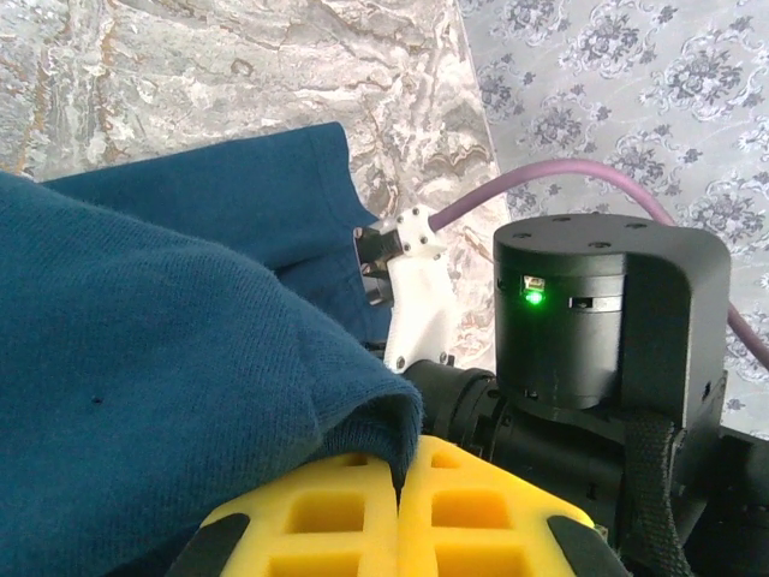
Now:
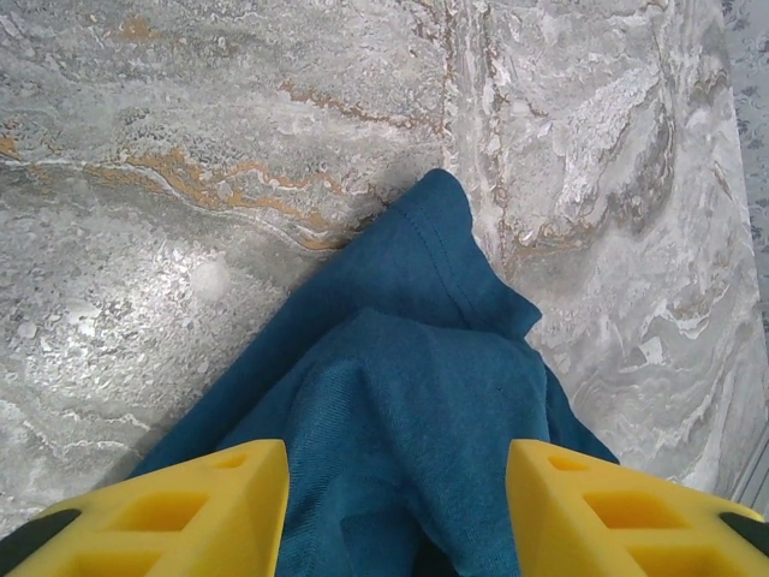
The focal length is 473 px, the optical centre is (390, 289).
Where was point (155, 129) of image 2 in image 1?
out of view
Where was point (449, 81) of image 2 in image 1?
[37, 131]
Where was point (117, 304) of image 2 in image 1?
out of view
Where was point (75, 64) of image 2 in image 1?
out of view
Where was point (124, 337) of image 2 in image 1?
out of view
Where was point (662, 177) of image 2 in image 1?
hidden
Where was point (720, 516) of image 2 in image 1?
on the gripper
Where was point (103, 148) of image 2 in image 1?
out of view
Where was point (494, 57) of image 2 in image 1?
[110, 114]
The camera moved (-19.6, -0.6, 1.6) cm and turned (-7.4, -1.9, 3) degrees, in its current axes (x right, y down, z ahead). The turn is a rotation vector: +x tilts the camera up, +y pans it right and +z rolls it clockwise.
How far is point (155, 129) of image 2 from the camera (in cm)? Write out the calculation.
Same point in image 1: out of view, so can't triangulate
Depth by eye ~ 13.6 cm
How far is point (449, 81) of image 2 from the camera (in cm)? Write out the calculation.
Same point in image 1: (37, 131)
Lens distortion: small
Without the rotation = (37, 131) rotated by (7.4, 1.9, -3) degrees = (34, 84)
Shift in x = 34 - 449 = -415 px
Pixels from centre = 34 - 390 = -356 px
Depth = (focal length * move right - pixels from centre * move ahead) / shift = (473 * (-19.6) - (-356) * 1.6) / (-415) = (-9270.8 - (-569.6)) / (-415) = -8701.2 / (-415) = 21.0 cm
